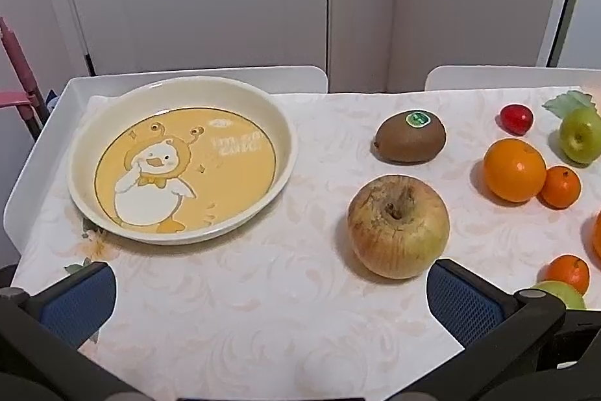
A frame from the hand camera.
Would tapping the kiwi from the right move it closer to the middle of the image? Yes
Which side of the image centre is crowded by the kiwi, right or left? Right
